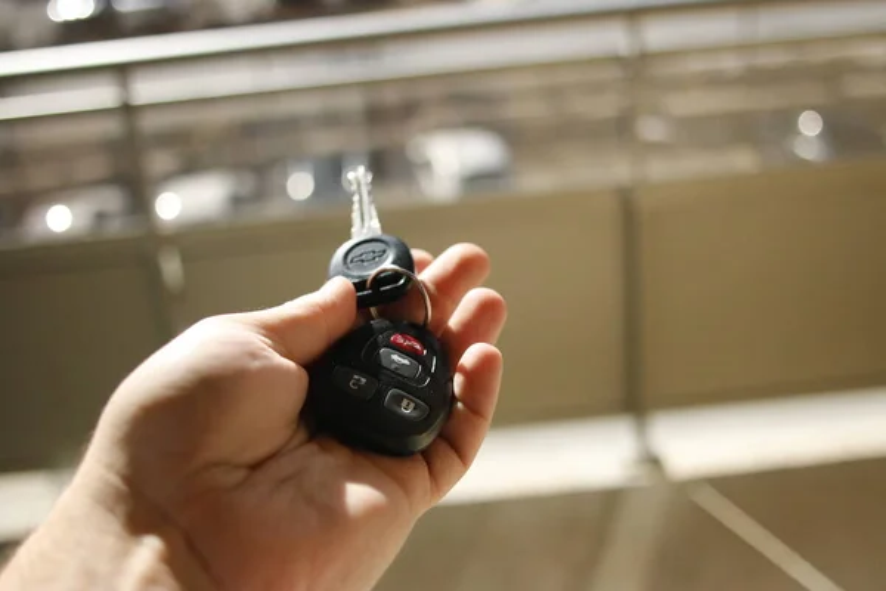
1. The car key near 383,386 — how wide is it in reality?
Maybe 47 mm.
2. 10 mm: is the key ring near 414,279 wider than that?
yes
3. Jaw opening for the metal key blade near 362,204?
That'd be about 9 mm.
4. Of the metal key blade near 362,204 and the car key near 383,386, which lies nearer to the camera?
The car key, it seems.
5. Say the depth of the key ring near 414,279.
512 mm.
